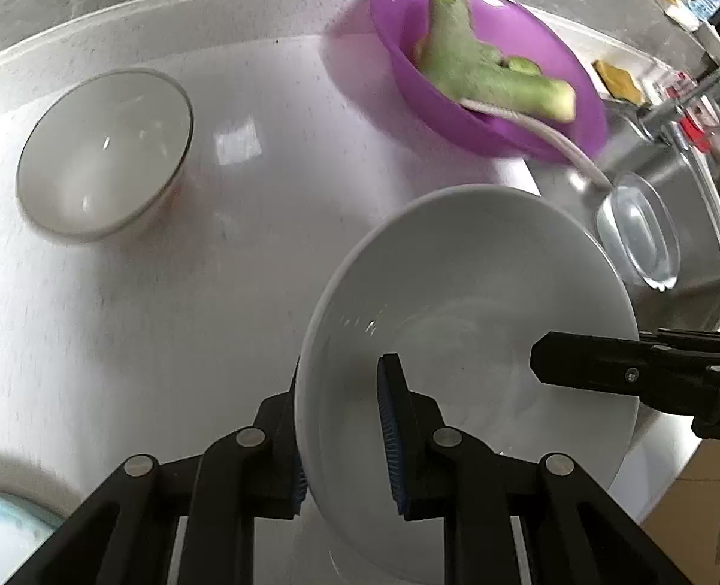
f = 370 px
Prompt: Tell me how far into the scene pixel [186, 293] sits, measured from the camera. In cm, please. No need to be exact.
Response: About 20 centimetres from the camera.

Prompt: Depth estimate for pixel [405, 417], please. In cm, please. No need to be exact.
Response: That's 9 centimetres.

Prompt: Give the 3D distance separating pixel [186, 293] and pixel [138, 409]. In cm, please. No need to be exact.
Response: Roughly 8 centimetres in a straight line.

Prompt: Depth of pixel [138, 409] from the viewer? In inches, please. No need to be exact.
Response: It's about 7 inches away.

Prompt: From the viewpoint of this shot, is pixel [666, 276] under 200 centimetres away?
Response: Yes.

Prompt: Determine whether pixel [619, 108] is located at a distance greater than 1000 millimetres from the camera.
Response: No.

